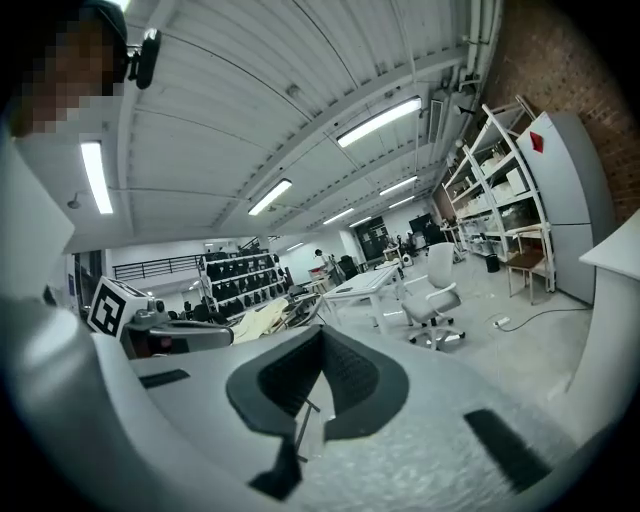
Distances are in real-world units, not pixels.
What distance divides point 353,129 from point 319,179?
1.753 m

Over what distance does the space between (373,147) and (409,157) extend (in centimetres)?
141.1

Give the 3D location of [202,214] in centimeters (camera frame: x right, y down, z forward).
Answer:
(-261.4, -77.7, 274.2)

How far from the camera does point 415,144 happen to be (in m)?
2.581

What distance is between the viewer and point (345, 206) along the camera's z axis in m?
5.005

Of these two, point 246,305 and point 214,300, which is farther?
point 246,305

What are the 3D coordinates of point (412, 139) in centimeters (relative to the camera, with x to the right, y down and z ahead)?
(196.9, -239.8, 252.4)

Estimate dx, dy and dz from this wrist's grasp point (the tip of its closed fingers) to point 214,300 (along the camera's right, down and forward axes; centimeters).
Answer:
(-213.2, 95.8, 243.4)

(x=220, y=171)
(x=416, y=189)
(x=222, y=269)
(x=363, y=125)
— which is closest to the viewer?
(x=363, y=125)

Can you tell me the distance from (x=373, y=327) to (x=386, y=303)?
82.2cm

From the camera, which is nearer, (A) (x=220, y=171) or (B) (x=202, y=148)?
(B) (x=202, y=148)

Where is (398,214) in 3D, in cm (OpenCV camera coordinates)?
(269.4, -124.4, 486.1)

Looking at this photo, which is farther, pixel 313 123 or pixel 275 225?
pixel 275 225

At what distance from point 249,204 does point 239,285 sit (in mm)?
1864

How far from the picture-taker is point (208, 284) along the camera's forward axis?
2592 millimetres

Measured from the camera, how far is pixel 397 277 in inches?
64.45

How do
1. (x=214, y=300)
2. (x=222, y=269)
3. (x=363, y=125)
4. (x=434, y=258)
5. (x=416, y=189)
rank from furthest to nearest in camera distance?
(x=416, y=189) > (x=222, y=269) > (x=214, y=300) > (x=363, y=125) > (x=434, y=258)

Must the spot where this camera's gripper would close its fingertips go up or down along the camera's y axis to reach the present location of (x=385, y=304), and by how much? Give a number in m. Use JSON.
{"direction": "down", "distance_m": 0.971}

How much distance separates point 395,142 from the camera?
2.559 metres

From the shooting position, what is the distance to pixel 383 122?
59.60 inches

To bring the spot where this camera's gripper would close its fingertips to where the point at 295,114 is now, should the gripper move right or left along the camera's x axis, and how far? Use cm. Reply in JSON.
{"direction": "left", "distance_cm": 32.2}

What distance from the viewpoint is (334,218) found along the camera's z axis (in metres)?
4.889

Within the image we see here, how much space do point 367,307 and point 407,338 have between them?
0.688 metres

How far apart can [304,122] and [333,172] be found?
5.233 ft

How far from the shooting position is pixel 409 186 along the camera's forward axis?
173.76 inches

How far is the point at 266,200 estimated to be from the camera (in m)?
2.642

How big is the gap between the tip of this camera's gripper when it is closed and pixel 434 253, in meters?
1.693
